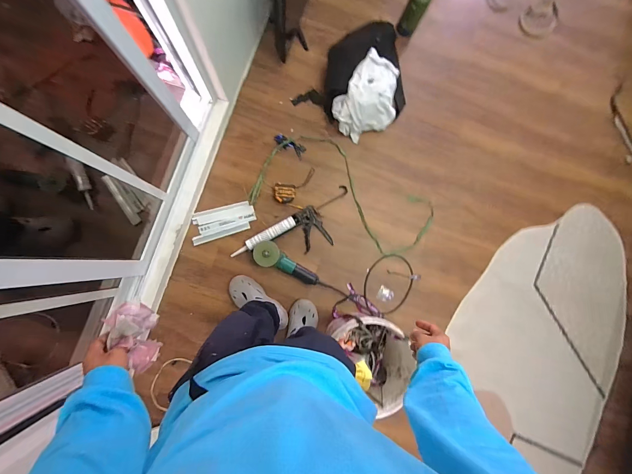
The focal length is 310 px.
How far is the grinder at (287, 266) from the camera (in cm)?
122.7
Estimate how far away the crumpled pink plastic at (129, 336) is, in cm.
58.7
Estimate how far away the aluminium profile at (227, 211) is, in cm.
126.4
